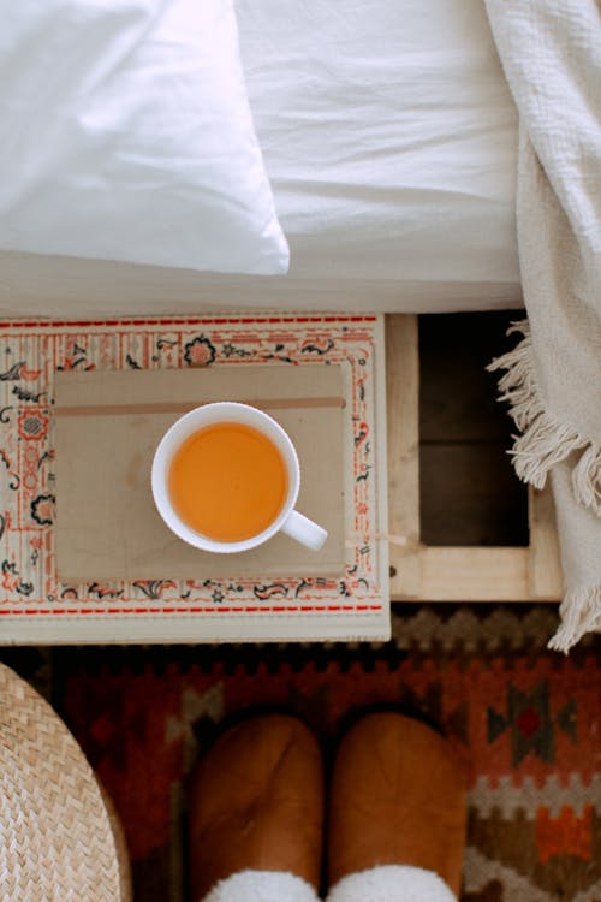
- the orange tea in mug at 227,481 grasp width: 0.072 m.
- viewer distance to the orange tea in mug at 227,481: 0.783 m.
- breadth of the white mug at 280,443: 0.089 m.
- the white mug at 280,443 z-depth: 0.772 m.
